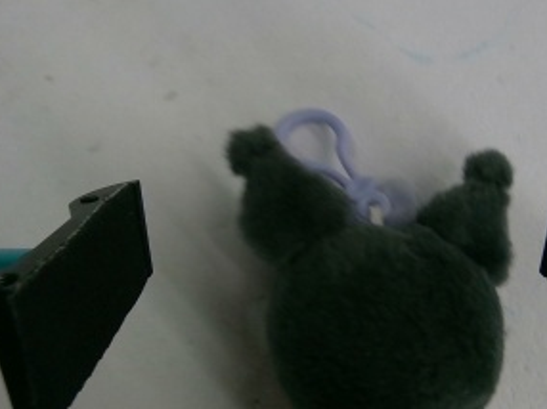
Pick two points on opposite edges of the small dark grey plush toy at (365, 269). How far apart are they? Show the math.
Actual size ≈ 6.8 cm
Edge pixels: (277, 267), (506, 273)
Apparent size = √((506 - 277)² + (273 - 267)²) = 229 px
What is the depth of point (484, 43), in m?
0.171
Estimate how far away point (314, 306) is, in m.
0.099
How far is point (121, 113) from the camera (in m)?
0.151
